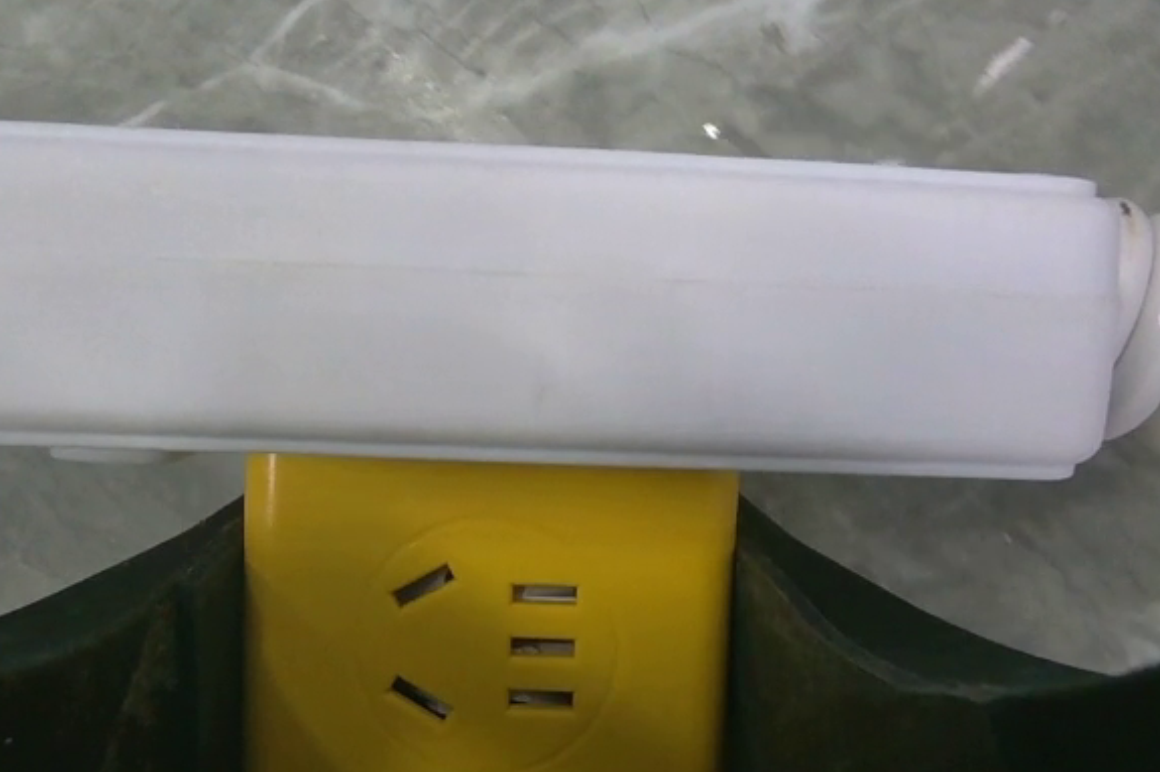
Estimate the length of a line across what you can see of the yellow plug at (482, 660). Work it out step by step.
Real size ~ 5.6 cm
Edges: (249, 660), (723, 660)
Size in the image = 723 - 249 = 474 px
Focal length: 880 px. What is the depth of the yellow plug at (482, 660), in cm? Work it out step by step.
Depth = focal length * real size / size in the image = 880 * 5.6 / 474 = 10.4 cm
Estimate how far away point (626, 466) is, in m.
0.091
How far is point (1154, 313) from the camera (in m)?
0.100
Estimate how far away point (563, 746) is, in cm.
10.2
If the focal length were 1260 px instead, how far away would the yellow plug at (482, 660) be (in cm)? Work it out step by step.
Depth = focal length * real size / size in the image = 1260 * 5.6 / 474 = 14.9 cm
